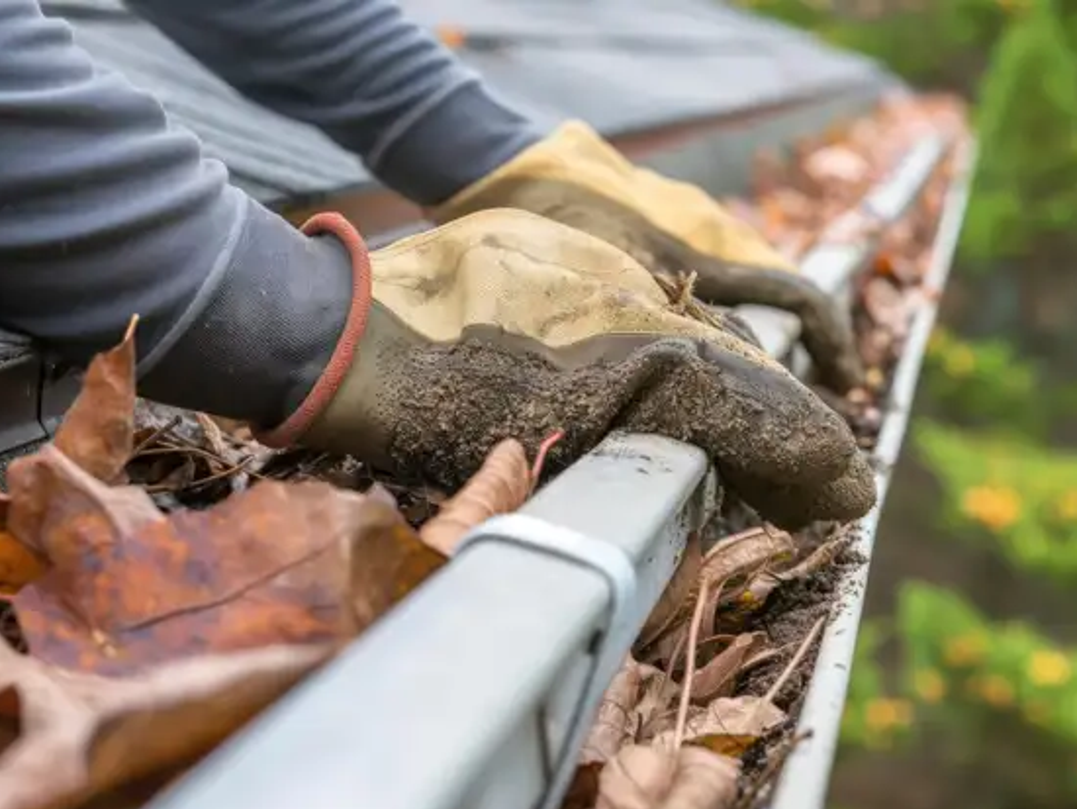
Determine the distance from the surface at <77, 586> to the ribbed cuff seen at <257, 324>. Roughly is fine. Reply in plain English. About 19 cm.
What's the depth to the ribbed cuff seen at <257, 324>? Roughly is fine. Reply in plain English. Roughly 79 cm from the viewpoint.
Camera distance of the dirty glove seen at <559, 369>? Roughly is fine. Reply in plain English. About 79 cm from the camera.
